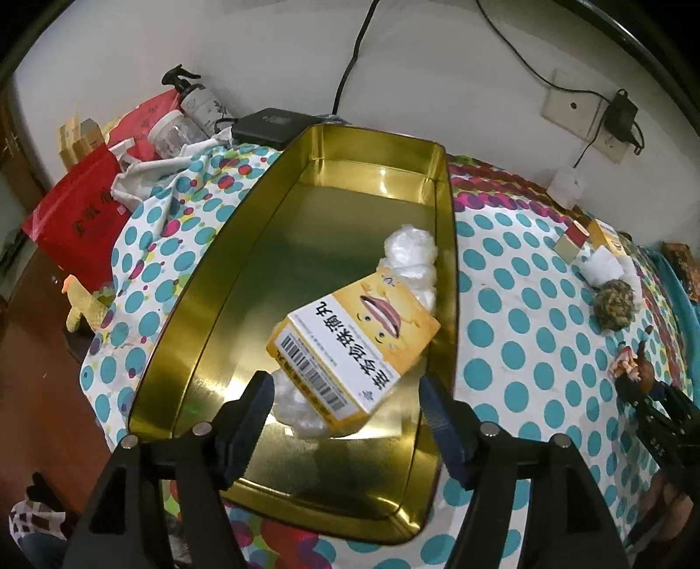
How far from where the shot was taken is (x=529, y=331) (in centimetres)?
19.2

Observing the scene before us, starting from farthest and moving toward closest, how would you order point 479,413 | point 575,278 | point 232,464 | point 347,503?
point 575,278, point 479,413, point 347,503, point 232,464

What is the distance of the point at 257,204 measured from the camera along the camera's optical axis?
20.1 cm

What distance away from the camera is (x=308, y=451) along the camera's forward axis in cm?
14.4

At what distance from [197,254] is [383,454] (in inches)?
8.95

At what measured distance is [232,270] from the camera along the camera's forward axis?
19.0 centimetres

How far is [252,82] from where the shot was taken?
0.327 meters

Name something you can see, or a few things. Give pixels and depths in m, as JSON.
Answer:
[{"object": "spray bottle", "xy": [197, 100], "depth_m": 0.305}, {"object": "gold tin box", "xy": [245, 262], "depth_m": 0.208}, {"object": "yellow medicine carton", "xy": [350, 342], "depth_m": 0.112}]

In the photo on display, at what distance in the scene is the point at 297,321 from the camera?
0.105 m

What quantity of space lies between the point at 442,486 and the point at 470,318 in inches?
5.02

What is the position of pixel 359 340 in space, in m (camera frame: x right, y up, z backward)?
(0.006, -0.017, -0.115)

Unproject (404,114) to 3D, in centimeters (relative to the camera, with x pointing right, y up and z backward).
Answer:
(9.0, 28.3, -32.8)

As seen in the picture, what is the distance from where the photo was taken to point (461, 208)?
0.270m

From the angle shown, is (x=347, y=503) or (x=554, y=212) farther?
(x=554, y=212)

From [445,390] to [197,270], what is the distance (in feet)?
0.490

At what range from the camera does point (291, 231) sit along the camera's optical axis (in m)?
0.234

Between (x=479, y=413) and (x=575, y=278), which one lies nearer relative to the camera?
(x=479, y=413)

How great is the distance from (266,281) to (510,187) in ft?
1.140
